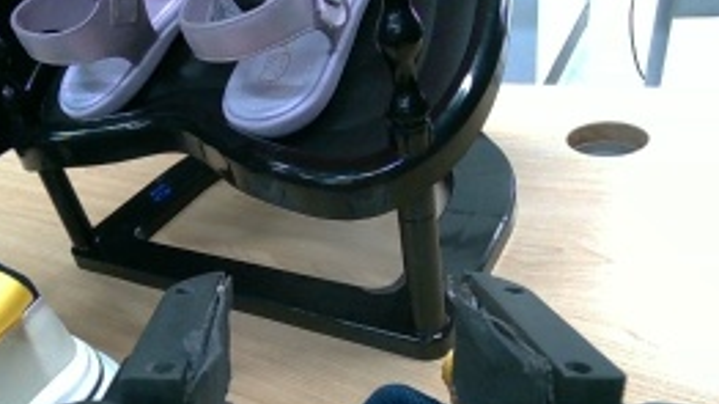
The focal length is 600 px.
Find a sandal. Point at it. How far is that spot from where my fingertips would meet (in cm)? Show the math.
Where the fingertips would meet: pixel (338, 319), depth ≈ 11.2 cm
Sandal: pixel (278, 81), depth ≈ 25.8 cm
Forward = object depth - fingertip depth = 25.8 - 11.2 = 14.6 cm
Right of the fingertips ≈ -1.4 cm
Down from the fingertips ≈ -9.5 cm
Total distance = √(forward² + right² + down²) = √(14.6² + (-1.4)² + (-9.5)²) = 17.5 cm
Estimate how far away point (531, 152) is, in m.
0.41
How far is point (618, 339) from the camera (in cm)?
26.9
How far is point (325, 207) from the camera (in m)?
0.24
